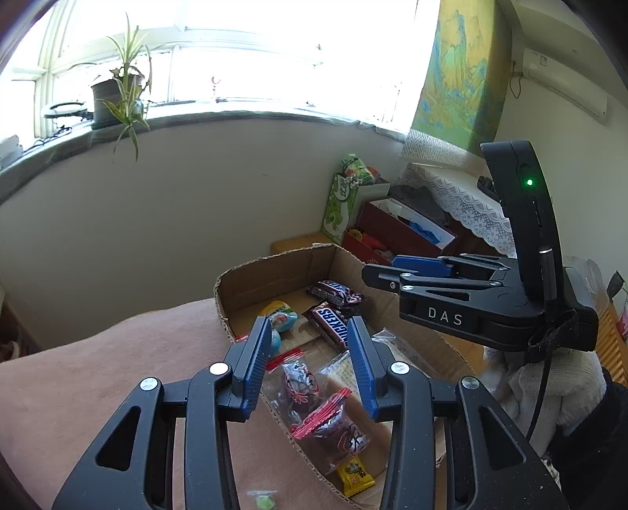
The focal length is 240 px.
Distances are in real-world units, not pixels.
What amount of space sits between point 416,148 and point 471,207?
35.5 cm

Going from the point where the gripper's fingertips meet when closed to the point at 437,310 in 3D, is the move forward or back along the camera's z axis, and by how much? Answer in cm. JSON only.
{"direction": "back", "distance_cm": 2.0}

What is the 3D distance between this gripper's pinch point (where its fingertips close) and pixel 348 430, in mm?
94

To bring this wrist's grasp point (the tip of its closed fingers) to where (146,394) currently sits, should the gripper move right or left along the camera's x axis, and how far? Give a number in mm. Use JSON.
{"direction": "left", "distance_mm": 53}

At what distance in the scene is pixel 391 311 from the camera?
26.3 cm

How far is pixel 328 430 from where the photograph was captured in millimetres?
141

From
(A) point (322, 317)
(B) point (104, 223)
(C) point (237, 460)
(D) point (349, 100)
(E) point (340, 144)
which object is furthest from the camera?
(D) point (349, 100)

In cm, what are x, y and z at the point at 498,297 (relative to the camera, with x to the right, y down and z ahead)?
(9.7, 1.9, 9.5)

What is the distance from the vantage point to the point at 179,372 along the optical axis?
0.669 ft

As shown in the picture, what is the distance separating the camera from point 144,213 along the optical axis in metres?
0.493

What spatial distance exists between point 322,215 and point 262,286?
25.81 inches

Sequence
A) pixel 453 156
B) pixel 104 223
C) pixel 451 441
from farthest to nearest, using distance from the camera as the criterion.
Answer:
pixel 453 156, pixel 104 223, pixel 451 441

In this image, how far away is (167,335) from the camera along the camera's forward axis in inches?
9.12

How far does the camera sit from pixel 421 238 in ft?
2.181

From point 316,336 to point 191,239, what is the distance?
0.519m

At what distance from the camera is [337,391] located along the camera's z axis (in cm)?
19.4

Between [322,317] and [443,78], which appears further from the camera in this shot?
[443,78]

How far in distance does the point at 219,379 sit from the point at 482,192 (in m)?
1.303

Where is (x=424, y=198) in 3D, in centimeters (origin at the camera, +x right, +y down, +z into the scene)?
(50.8, -27.8, 96.0)

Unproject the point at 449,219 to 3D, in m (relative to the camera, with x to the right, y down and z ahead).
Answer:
(0.658, -0.195, 0.986)

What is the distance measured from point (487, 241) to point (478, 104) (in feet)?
3.362

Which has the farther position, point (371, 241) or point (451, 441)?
point (371, 241)

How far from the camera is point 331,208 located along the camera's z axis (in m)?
0.868

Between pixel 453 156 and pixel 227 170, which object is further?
pixel 453 156

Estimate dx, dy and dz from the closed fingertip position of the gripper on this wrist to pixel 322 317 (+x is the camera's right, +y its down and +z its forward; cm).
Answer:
(1.5, 2.7, 13.1)

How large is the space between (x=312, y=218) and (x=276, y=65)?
1001 mm

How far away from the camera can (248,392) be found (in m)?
0.071
